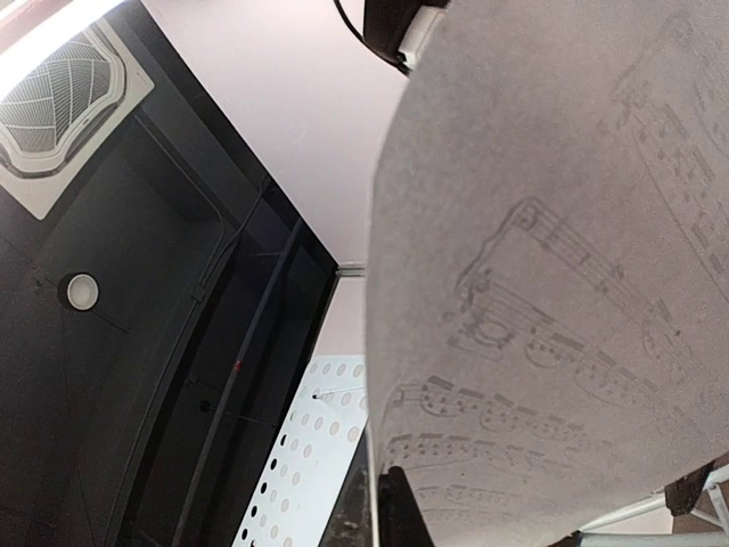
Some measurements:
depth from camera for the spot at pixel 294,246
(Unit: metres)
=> 2.62
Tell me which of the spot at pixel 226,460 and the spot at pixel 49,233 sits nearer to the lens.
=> spot at pixel 49,233
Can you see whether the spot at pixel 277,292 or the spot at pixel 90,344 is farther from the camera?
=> spot at pixel 277,292
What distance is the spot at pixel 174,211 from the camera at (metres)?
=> 2.13
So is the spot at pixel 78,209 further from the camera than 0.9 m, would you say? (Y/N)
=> Y
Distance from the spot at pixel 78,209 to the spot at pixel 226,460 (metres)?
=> 1.62
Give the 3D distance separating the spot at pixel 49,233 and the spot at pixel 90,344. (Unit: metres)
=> 0.58
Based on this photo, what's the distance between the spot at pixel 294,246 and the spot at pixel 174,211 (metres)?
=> 0.86
